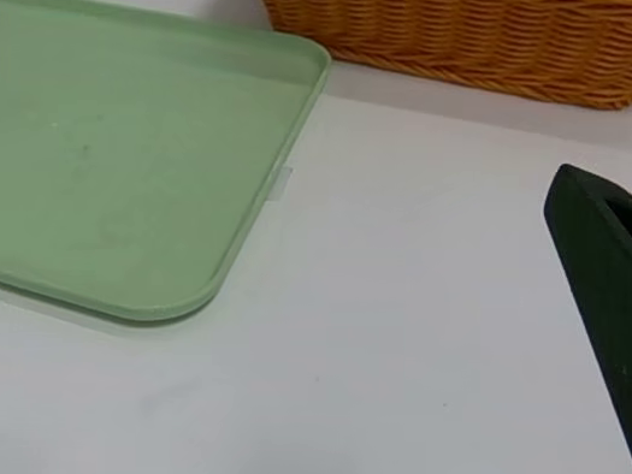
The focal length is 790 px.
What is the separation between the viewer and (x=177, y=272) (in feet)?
1.15

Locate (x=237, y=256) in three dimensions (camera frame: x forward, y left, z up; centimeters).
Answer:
(36.7, 3.7, -0.9)

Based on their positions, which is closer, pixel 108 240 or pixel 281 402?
pixel 281 402

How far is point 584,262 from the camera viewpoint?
0.12 m

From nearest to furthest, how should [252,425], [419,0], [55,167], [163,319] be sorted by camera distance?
[252,425] < [163,319] < [55,167] < [419,0]

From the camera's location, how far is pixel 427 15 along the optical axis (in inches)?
18.28

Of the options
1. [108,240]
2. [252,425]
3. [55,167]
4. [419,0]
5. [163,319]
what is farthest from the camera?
[419,0]

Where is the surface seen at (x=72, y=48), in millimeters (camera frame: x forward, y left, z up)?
(501, 161, 125)

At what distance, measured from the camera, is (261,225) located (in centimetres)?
38.6

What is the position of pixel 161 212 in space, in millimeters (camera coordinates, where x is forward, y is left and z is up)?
(381, 77, 12)

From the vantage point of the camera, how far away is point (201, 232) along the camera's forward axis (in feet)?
1.23

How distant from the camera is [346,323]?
0.34 meters

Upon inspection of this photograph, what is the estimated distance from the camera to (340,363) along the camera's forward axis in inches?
12.78

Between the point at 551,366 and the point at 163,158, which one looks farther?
the point at 163,158

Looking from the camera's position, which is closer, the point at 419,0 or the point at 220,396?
the point at 220,396

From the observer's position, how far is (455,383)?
0.33 m

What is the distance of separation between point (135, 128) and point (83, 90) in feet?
0.18

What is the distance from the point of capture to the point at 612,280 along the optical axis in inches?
4.53

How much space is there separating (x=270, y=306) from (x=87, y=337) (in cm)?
8.0

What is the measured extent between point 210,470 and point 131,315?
7.9 centimetres

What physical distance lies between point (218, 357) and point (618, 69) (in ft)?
0.94

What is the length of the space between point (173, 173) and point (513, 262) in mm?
172

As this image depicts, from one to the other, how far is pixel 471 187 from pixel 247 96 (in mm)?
141
